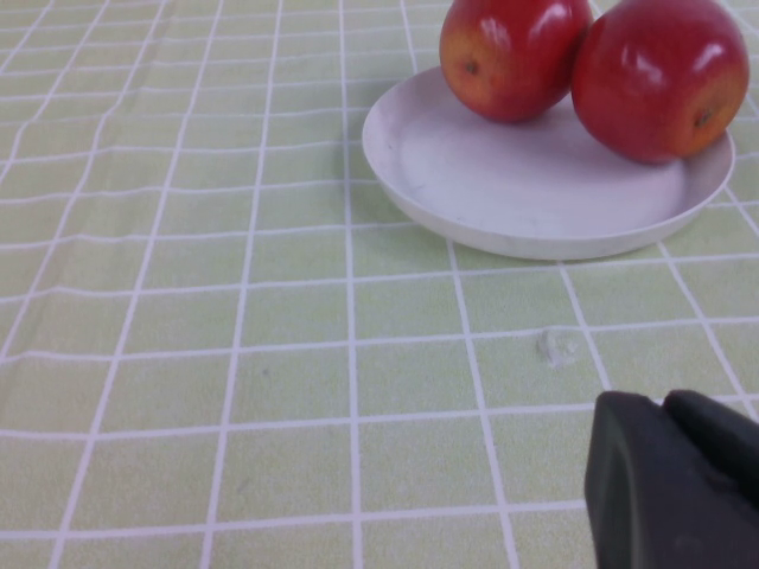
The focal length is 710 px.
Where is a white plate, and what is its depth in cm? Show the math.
Pixel: (534, 196)
Opposite edges: (362, 139), (701, 209)
Span in the image = sqrt((701 - 362)^2 + (209 - 139)^2) = 346 px
Real span ≈ 16.7 cm
Distance = focal length * real span / span in the image = 710 * 16.7 / 346 = 34.3 cm
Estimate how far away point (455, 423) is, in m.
0.263
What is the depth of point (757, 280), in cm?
31.1
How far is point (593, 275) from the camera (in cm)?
31.8
